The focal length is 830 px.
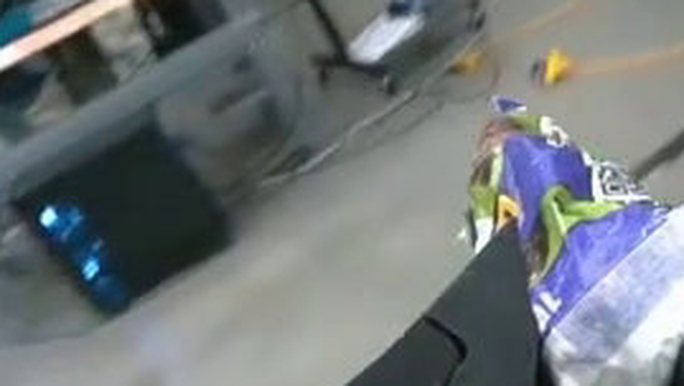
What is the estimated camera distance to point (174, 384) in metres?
2.06

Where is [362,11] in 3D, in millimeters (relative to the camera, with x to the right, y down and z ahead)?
(91, -759, 3426)

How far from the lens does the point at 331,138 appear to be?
2779 mm

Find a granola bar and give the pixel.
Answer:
(588, 245)

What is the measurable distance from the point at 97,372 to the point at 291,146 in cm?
94.7

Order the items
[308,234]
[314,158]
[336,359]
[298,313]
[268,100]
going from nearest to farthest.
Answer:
[336,359], [298,313], [308,234], [314,158], [268,100]

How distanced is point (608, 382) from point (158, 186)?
2.42 metres

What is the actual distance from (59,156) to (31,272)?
0.73 m

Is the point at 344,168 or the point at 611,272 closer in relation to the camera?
the point at 611,272

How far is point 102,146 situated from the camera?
7.777 feet

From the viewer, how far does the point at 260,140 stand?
300.9 centimetres

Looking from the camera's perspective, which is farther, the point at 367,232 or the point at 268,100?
the point at 268,100

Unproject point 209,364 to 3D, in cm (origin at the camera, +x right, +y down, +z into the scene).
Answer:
(-29.5, 39.6, 205.9)

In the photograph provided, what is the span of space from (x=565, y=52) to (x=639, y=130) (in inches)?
24.40

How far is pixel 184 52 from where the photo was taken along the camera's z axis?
7.945ft

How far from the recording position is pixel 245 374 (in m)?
1.94

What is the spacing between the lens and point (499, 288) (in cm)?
8.1

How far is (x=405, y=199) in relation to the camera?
2264 mm
